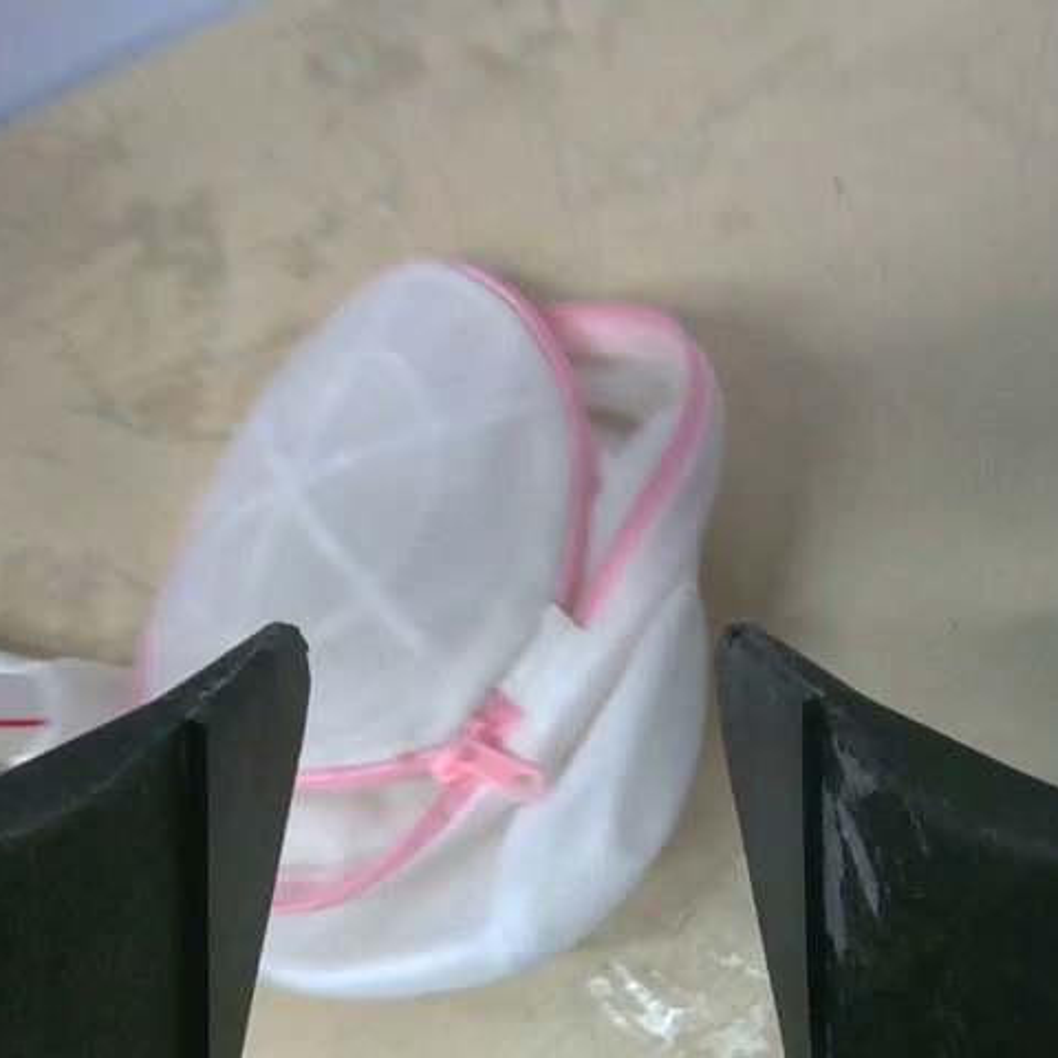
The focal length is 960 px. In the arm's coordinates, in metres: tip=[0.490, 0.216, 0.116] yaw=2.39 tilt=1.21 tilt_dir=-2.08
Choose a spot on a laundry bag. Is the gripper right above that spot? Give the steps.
Laundry bag: pixel (452, 508)
Going straight down, the gripper lands at: (682, 682)
Gap right in the picture ≈ -0.052 m
Gap up in the picture ≈ 0.043 m
Picture right, in the arm's axes = (cos(yaw), sin(yaw)) = (cos(2.39), sin(2.39)) = (-0.731, 0.683)
Picture up, in the arm's axes = (-sin(yaw), cos(yaw)) = (-0.683, -0.731)
Move = gap right * picture right + gap up * picture up = -0.052 * (-0.731, 0.683) + 0.043 * (-0.683, -0.731) = (0.009, -0.067) m
New position = tip + move = (0.490, 0.216) + (0.009, -0.067) = (0.499, 0.149) m
Distance to move = sqrt(0.009^2 + (-0.067)^2) = 0.068 m
Lined up (within 0.02 m)? 0.068 >= 0.02, so no
